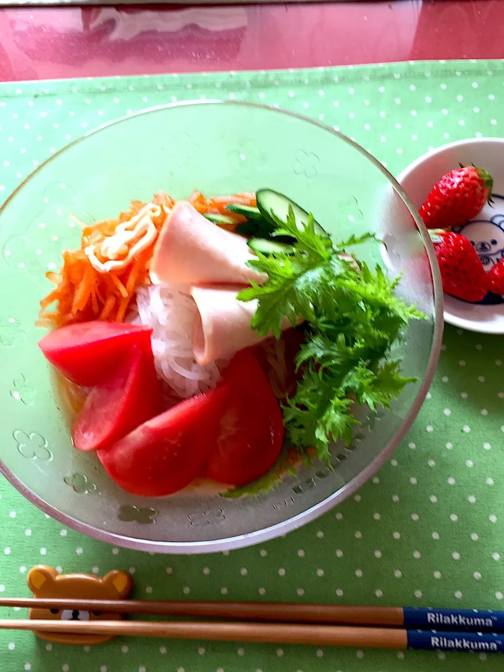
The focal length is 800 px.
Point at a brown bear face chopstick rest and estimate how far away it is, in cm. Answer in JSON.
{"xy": [77, 590], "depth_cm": 31.4}
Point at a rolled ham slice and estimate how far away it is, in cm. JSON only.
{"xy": [200, 252], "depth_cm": 30.1}
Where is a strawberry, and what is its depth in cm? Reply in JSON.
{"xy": [457, 197], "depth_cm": 35.9}
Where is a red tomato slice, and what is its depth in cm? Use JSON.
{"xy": [247, 425], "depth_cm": 29.7}
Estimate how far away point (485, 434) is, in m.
0.33
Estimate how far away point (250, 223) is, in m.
0.33
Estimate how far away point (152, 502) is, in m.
0.31
